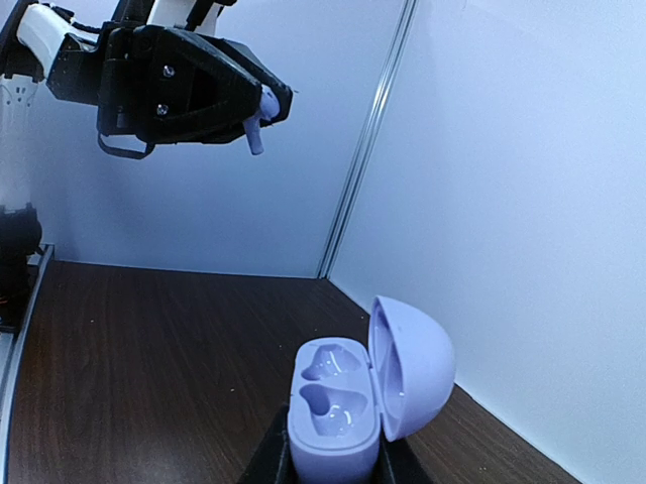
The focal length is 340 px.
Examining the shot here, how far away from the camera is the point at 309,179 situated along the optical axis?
86.8 centimetres

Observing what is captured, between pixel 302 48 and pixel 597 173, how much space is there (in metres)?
0.670

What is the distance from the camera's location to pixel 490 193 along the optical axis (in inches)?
24.59

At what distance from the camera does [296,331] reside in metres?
0.632

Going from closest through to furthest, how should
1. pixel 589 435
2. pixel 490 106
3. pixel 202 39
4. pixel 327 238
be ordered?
pixel 202 39 → pixel 589 435 → pixel 490 106 → pixel 327 238

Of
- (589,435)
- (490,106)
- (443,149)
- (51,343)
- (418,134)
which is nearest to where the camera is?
(51,343)

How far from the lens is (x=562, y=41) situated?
1.615 feet

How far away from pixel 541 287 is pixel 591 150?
10.34 inches

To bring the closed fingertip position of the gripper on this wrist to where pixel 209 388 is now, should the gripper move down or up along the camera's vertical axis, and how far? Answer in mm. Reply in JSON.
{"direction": "down", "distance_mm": 143}

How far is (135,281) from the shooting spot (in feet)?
1.931

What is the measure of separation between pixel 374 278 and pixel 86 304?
25.36 inches

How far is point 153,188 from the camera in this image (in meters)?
0.655

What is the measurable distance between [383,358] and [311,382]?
0.062 feet

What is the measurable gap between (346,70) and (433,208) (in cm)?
41.2

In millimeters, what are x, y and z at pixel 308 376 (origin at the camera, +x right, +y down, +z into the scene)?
(-5, 36, 86)

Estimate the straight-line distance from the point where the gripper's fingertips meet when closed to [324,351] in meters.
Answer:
0.023

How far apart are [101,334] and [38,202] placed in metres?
0.348

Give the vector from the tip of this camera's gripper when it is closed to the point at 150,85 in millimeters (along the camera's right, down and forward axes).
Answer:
(-97, -138, 63)

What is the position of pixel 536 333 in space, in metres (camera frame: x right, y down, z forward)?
(0.371, 0.166, 0.516)

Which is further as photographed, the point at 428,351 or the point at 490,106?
the point at 490,106

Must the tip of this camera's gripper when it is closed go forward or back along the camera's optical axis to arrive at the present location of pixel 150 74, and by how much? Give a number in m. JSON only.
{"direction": "forward", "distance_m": 0.061}

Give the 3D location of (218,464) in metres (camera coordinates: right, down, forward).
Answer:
(-0.117, 0.240, 0.299)

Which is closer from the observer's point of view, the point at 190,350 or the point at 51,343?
the point at 51,343

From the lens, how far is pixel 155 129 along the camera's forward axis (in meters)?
0.164

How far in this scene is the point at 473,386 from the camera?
1.941 feet

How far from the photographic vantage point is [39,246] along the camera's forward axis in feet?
1.768

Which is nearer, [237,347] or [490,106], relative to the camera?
[237,347]
